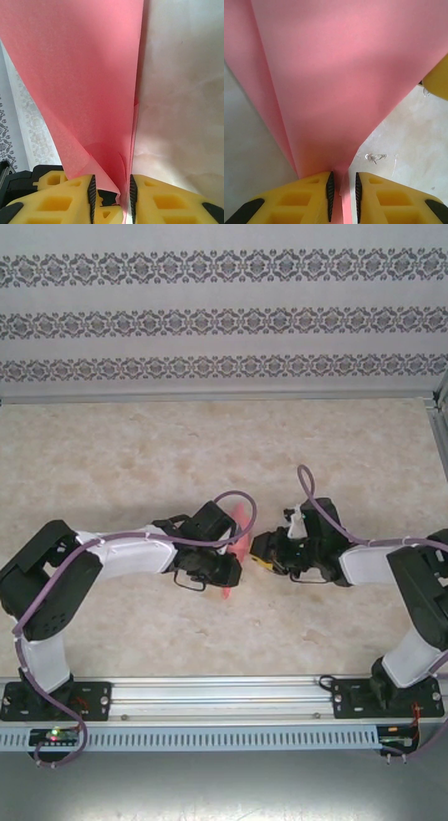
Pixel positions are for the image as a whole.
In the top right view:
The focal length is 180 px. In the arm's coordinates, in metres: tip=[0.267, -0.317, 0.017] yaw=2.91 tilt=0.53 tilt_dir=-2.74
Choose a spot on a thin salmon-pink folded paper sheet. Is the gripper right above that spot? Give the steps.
Thin salmon-pink folded paper sheet: pixel (350, 70)
Going straight down, the gripper lands at: (343, 179)
Gap right in the image ≈ 0.003 m
Gap up in the image ≈ 0.055 m
Image right, in the arm's axes = (cos(yaw), sin(yaw)) = (cos(2.91), sin(2.91)) = (-0.973, 0.230)
Image up, in the arm's axes = (-sin(yaw), cos(yaw)) = (-0.230, -0.973)
Move = gap right × image right + gap up × image up = 0.003 × (-0.973, 0.230) + 0.055 × (-0.230, -0.973) = (-0.016, -0.053) m
New position = tip + move = (0.267, -0.317) + (-0.016, -0.053) = (0.251, -0.370) m
Distance to move = √((-0.016)² + (-0.053)²) = 0.055 m
Lined up (within 0.02 m)? 0.055 ≥ 0.02, so no
